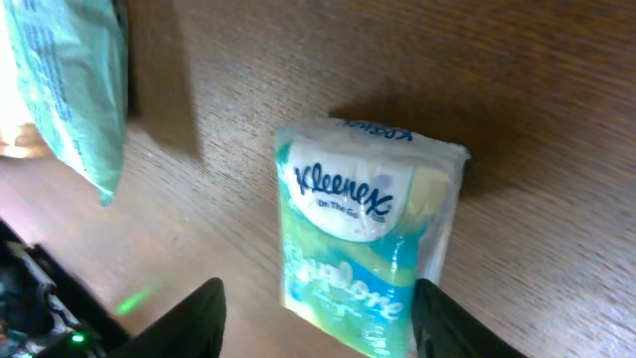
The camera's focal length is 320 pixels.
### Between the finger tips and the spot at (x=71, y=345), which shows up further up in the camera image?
the finger tips

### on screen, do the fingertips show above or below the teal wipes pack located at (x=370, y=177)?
below

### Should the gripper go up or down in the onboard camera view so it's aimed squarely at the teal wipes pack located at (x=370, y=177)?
up

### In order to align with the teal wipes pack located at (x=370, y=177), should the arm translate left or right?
right

